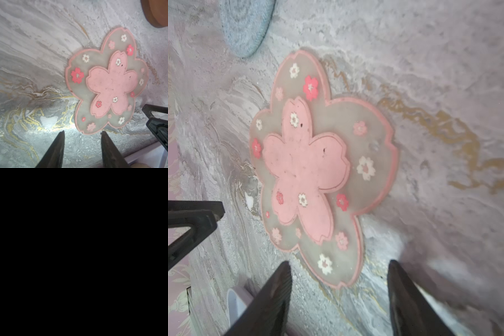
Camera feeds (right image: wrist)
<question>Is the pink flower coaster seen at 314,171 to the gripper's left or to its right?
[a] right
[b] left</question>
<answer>[b] left</answer>
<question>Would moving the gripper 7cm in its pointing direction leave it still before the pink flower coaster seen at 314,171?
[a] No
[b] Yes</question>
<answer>[a] No</answer>
